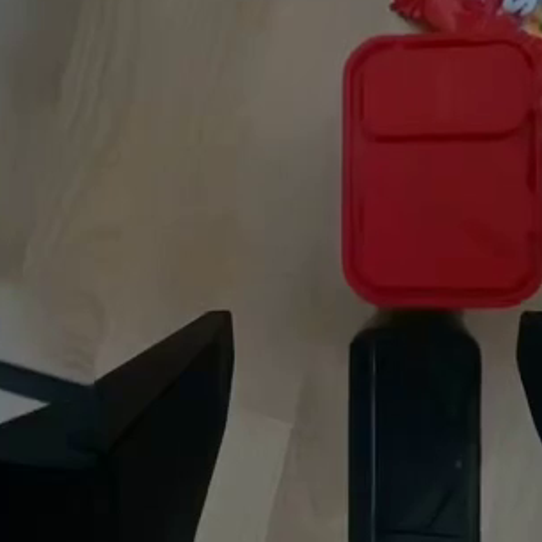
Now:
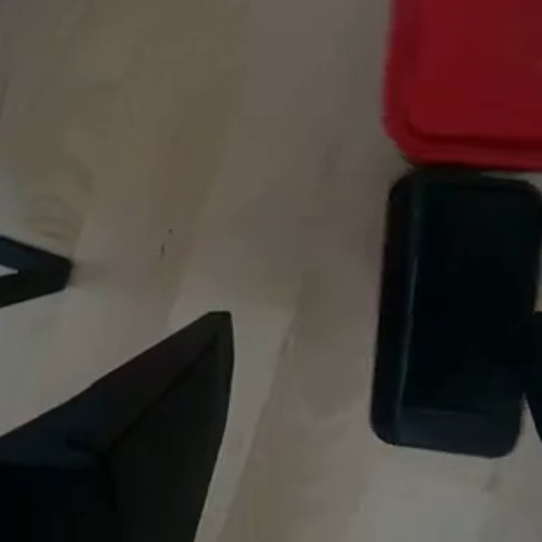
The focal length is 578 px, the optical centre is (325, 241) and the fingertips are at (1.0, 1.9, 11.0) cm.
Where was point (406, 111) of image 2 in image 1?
[360, 270]
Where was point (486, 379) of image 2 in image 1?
[443, 507]
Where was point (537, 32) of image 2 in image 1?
[460, 199]
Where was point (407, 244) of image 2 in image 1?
[369, 394]
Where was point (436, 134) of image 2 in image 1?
[386, 286]
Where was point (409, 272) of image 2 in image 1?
[371, 419]
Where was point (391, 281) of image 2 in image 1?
[355, 426]
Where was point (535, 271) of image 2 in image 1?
[476, 411]
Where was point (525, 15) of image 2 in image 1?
[449, 186]
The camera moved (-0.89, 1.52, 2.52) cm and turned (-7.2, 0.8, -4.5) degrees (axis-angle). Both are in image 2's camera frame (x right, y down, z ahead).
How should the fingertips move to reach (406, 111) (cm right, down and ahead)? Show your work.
Match in image 1: (360, 270)
Lens distortion: small
Corrected for the turn = (360, 270) rotated by (7.2, -0.8, 4.5) degrees = (352, 200)
Parallax in y = 200 - 111 = 89 px
Pixels from centre = 200 - 241 = -41 px
Depth = (focal length · move down - pixels from centre · move ahead) / parallax = (578 · 1.52 - (-41) · 2.52) / 89 = (878.56 - (-103.32)) / 89 = 981.88 / 89 = 11.0 cm
Right of the camera = (x - centre x) · depth / focal length = (406 - 325) · 11.0 / 578 = 1.5 cm
Down from the camera = (y - centre y) · depth / focal length = (111 - 241) · 11.0 / 578 = -2.5 cm
From the fingertips = (right, down, depth) - fingertips = (1.5, -2.5, 11.0) - (1.0, 1.9, 11.0) = (0.5, -4.4, 0.0) cm
If I closed now, would that point be between the fingertips? no
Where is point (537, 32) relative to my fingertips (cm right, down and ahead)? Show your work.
Match in image 1: (460, 199)
Lens distortion: small
Corrected for the turn = (460, 199) rotated by (7.2, -0.8, 4.5) degrees = (459, 136)
Parallax in y = 136 - 32 = 104 px
Pixels from centre = 136 - 241 = -105 px
Depth = (focal length · move down - pixels from centre · move ahead) / parallax = (578 · 1.52 - (-105) · 2.52) / 104 = (878.56 - (-264.6)) / 104 = 1143.16 / 104 = 11.0 cm
Right of the camera = (x - centre x) · depth / focal length = (537 - 325) · 11.0 / 578 = 4.0 cm
Down from the camera = (y - centre y) · depth / focal length = (32 - 241) · 11.0 / 578 = -4.0 cm
From the fingertips = (right, down, depth) - fingertips = (4.0, -4.0, 11.0) - (1.0, 1.9, 11.0) = (3.0, -5.9, 0.0) cm
If I closed now, would that point be between the fingertips? no
